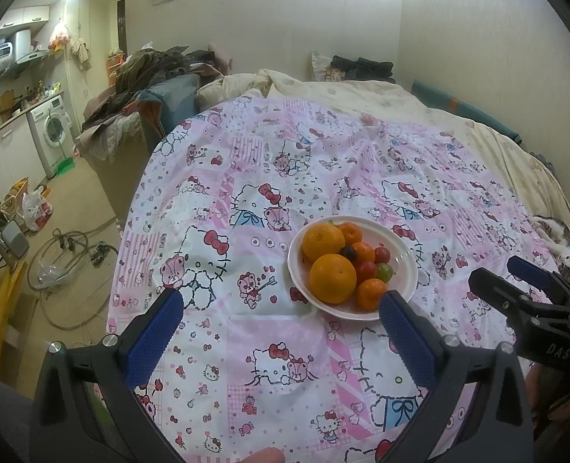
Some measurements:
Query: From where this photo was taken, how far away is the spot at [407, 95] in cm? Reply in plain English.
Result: Roughly 106.9 cm from the viewpoint.
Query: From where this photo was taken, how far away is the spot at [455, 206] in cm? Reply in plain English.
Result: Roughly 43.0 cm from the viewpoint.
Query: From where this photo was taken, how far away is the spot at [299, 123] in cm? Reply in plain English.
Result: Roughly 66.9 cm from the viewpoint.
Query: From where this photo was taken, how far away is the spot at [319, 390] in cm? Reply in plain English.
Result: Roughly 20.9 cm from the viewpoint.
